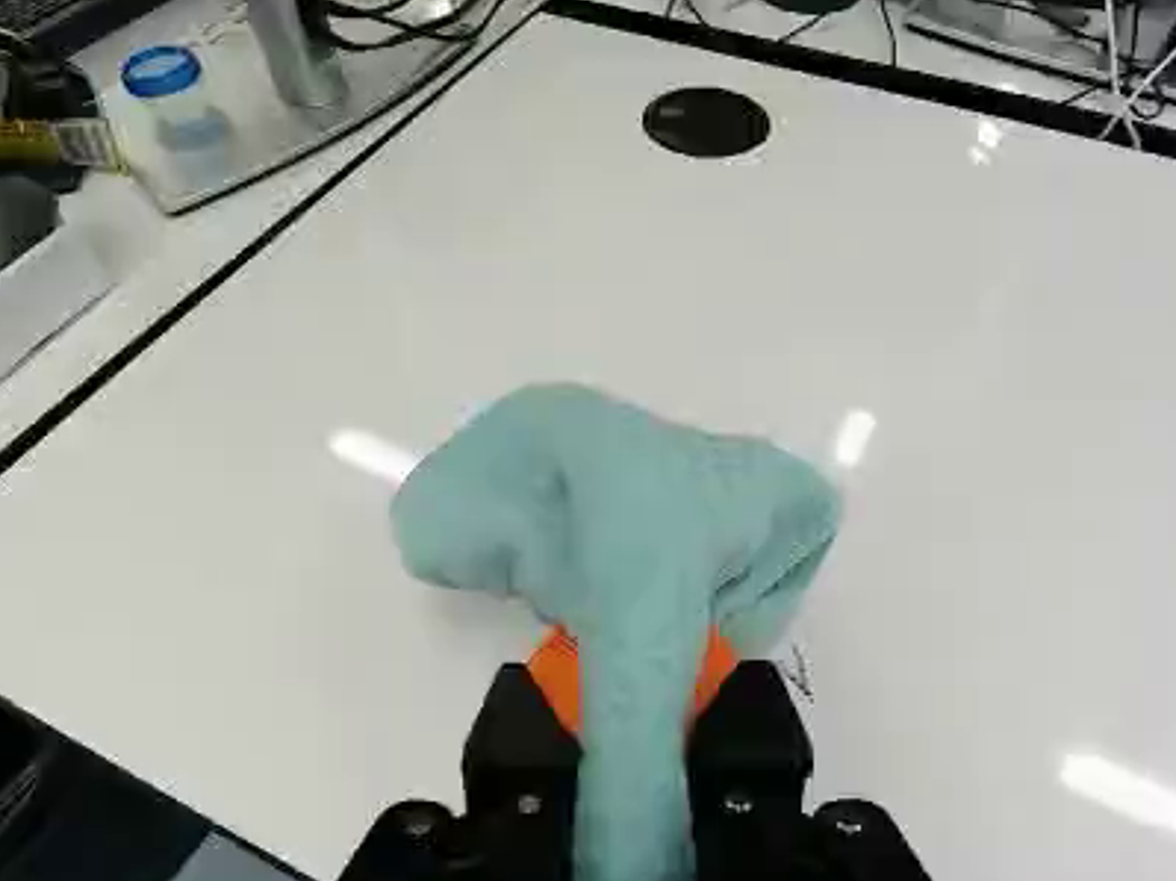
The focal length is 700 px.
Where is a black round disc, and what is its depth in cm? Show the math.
Position in the image: (714, 125)
Opposite edges: (644, 123), (767, 123)
Size in the image = 767 - 644 = 123 px
Physical size ≈ 8.6 cm
Depth = focal length × physical size / size in the image = 700 × 8.6 / 123 = 48.9 cm
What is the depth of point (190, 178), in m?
0.521
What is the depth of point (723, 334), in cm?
37.8
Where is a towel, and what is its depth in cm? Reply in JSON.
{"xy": [644, 531], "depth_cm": 14.2}
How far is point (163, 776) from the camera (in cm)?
25.4
